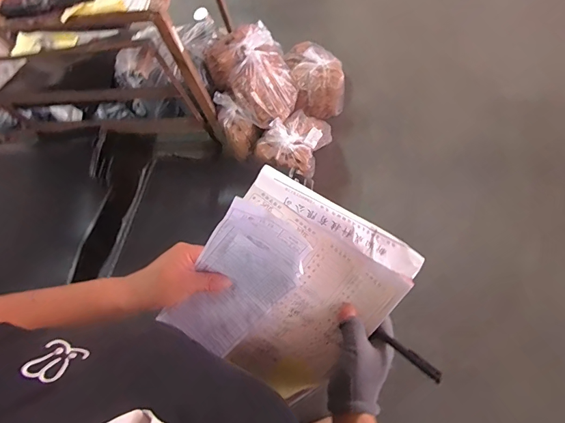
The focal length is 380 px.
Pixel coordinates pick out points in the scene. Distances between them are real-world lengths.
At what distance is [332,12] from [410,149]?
1.020 m

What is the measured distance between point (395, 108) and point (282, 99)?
484 millimetres

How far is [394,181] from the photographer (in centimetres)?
159.6

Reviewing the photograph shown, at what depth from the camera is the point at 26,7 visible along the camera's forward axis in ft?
3.870

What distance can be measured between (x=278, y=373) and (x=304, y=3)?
2151 mm

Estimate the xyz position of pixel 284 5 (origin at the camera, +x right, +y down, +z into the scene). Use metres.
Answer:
(0.012, -1.164, 2.150)

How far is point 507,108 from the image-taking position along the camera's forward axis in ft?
5.702

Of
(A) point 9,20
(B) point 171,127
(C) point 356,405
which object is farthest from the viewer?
(B) point 171,127

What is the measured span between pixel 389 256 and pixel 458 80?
5.892 ft

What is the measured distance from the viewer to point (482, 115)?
70.63 inches

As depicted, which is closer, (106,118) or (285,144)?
(285,144)

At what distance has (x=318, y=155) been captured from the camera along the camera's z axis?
1.656 m

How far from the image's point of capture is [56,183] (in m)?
1.499

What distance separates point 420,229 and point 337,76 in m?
0.696

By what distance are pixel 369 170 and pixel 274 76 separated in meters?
0.557

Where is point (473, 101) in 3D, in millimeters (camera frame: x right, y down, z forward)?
(921, -528, 1836)

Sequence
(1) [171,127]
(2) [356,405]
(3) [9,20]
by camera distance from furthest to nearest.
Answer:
(1) [171,127] → (3) [9,20] → (2) [356,405]

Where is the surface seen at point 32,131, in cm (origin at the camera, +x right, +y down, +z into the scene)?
(-111.7, -35.8, 170.6)

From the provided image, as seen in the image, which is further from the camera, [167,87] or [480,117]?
[480,117]

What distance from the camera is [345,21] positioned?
207.9cm

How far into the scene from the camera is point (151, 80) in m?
1.466

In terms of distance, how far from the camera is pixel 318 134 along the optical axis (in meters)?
1.429

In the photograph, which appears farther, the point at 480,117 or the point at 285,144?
the point at 480,117
